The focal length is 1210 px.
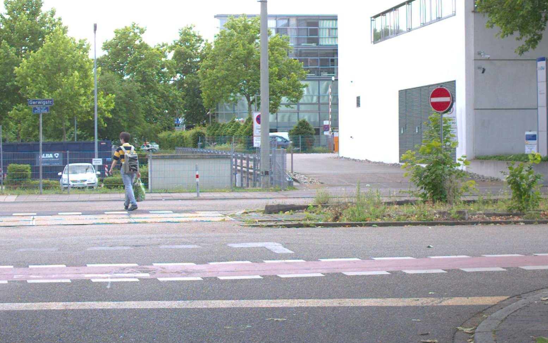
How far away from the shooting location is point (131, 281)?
13.4 metres

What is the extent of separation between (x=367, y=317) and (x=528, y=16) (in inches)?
1144

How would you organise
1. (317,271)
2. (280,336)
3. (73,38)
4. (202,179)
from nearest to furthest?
(280,336) < (317,271) < (202,179) < (73,38)

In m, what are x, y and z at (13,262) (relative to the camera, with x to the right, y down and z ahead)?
(-3.28, 1.14, 15.15)

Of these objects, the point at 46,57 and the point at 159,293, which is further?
the point at 46,57

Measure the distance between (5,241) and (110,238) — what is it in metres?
1.74

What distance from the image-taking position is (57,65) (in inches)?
2962

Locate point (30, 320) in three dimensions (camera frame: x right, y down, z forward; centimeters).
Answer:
(-208, 126, 1027)

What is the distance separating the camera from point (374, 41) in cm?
6263

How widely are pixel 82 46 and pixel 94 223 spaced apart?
175 ft

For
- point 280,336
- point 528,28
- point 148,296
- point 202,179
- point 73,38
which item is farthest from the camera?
point 73,38

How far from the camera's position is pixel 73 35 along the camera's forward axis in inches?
2995

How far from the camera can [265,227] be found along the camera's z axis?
21634 millimetres

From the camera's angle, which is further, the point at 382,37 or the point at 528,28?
the point at 382,37

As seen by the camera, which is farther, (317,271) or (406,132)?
(406,132)

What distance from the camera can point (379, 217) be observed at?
22.5 metres

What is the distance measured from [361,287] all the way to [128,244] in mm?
5809

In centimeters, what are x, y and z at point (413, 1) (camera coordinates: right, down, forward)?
(625, -751, 5399)

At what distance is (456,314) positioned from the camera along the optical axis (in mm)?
11009

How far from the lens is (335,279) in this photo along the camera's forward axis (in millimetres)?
13484

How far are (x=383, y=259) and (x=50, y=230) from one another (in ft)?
26.9

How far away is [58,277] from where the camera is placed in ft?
44.6

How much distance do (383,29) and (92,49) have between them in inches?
895
